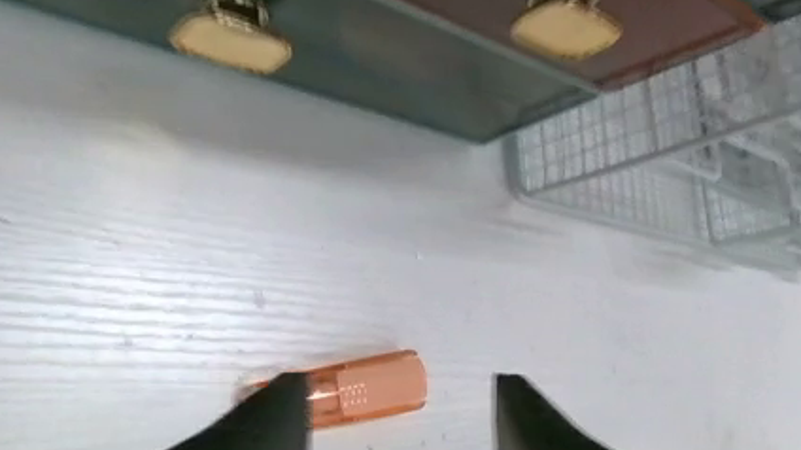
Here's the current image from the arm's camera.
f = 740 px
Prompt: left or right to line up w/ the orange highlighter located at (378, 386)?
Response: left

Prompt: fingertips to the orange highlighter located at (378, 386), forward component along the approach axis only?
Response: 8.7 cm

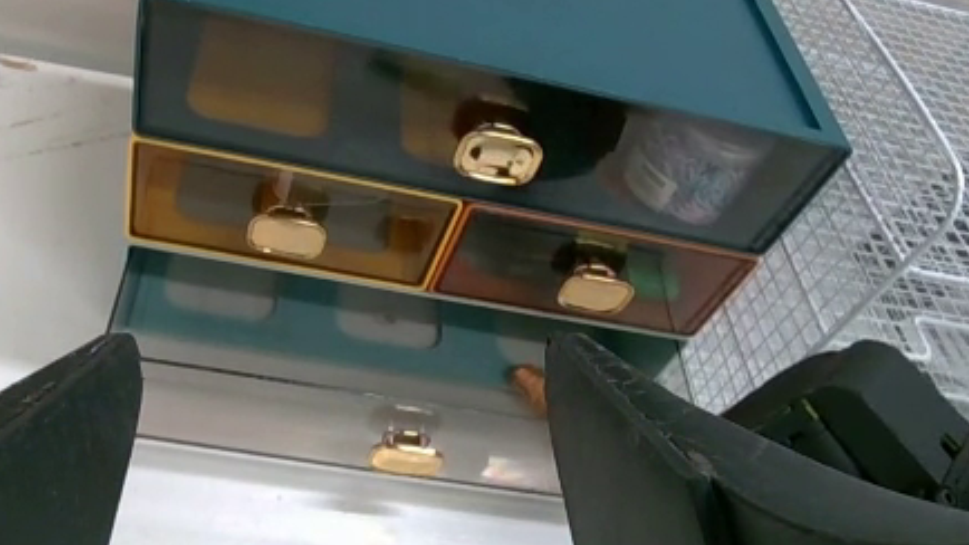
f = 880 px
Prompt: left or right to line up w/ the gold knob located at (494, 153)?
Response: right

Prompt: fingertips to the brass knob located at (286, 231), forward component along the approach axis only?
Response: 20.1 cm

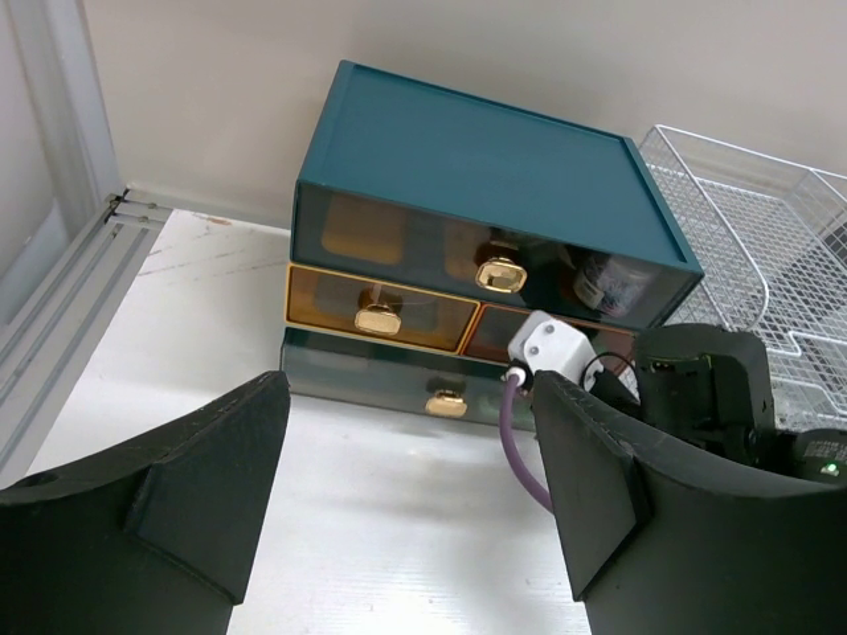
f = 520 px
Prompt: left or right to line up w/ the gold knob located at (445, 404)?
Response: right

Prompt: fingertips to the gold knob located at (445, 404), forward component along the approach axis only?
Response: 17.4 cm

